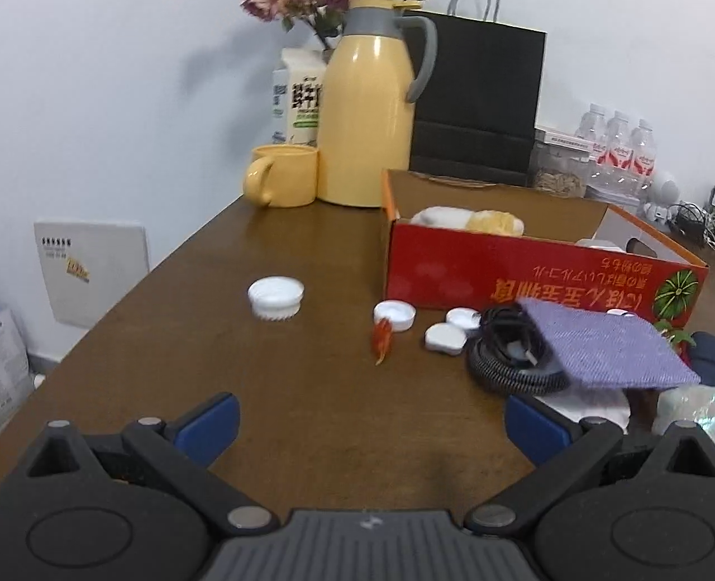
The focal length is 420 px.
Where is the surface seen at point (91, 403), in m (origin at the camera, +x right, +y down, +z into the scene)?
(-0.159, 0.067, 0.206)

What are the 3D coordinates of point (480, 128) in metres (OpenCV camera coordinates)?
(0.208, -0.276, 0.651)

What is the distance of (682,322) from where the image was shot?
32.9 cm

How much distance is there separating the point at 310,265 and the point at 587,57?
72.3cm

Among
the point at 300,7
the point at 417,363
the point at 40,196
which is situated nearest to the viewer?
the point at 417,363

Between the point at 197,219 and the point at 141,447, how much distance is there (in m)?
0.890

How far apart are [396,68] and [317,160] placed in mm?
171

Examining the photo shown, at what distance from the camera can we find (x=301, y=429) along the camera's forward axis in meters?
0.212

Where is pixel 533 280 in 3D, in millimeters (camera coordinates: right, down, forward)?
(140, -8, 314)

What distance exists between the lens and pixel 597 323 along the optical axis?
0.254m

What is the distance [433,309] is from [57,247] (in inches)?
43.32

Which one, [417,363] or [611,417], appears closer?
[611,417]

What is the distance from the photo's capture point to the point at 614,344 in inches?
8.82

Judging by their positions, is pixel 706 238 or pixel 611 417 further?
pixel 706 238

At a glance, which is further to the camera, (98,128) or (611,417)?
(98,128)

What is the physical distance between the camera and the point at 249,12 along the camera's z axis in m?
0.505

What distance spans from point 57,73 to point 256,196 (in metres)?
0.792

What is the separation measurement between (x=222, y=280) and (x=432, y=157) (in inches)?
18.14

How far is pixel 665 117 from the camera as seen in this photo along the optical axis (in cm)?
67.4

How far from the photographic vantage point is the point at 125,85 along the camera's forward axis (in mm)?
757

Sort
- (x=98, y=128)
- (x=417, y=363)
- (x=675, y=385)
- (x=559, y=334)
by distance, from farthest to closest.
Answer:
(x=98, y=128), (x=417, y=363), (x=559, y=334), (x=675, y=385)

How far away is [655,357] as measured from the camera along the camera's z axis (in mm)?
210

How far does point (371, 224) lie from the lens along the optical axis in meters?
0.517
